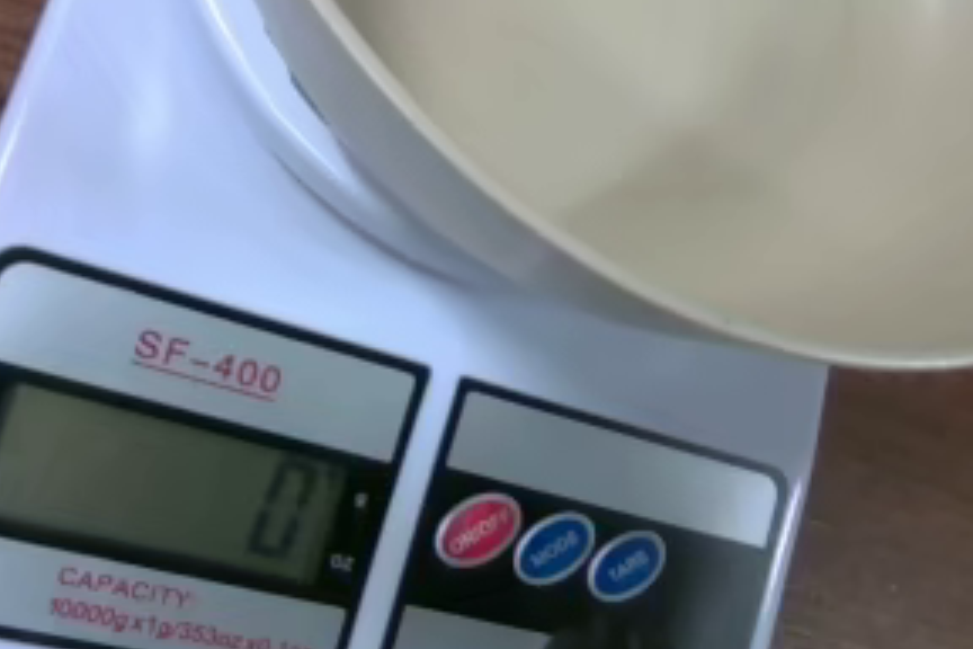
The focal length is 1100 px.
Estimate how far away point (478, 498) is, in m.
0.187
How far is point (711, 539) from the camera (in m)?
0.204
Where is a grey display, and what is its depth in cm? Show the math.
Location: (116, 474)
Edge pixels: (144, 550), (175, 425)
Apparent span = sqrt((175 - 144)^2 + (550 - 425)^2) = 129 px
Actual span ≈ 1.9 cm
Distance = focal length * actual span / apparent span = 1100 * 1.9 / 129 = 16.2 cm
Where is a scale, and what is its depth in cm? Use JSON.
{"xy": [278, 464], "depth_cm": 17.5}
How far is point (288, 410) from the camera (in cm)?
17.5
